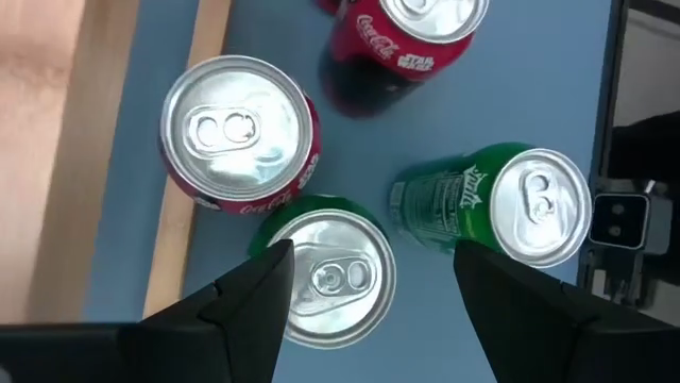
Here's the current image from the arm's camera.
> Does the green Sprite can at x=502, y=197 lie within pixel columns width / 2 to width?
yes
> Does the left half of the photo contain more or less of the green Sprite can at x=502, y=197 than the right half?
less
